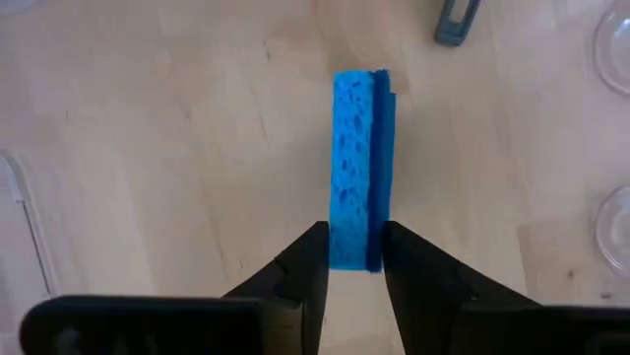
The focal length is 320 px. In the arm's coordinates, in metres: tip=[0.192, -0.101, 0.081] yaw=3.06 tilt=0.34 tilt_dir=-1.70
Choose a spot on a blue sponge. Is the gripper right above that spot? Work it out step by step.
Blue sponge: pixel (359, 162)
Where the gripper would land: (347, 237)
Error right in the picture ≈ 0.003 m
Error up in the picture ≈ 0.025 m
Picture right, in the arm's axes = (cos(yaw), sin(yaw)) = (cos(3.06), sin(3.06)) = (-0.997, 0.082)
Picture up, in the arm's axes = (-sin(yaw), cos(yaw)) = (-0.082, -0.997)
Move = error right × picture right + error up × picture up = 0.003 × (-0.997, 0.082) + 0.025 × (-0.082, -0.997) = (-0.005, -0.025) m
Goal = tip + move = (0.192, -0.101) + (-0.005, -0.025) = (0.187, -0.126) m
Distance to move = √((-0.005)² + (-0.025)²) = 0.025 m
Lined up (within 0.02 m)? 0.025 ≥ 0.02, so no
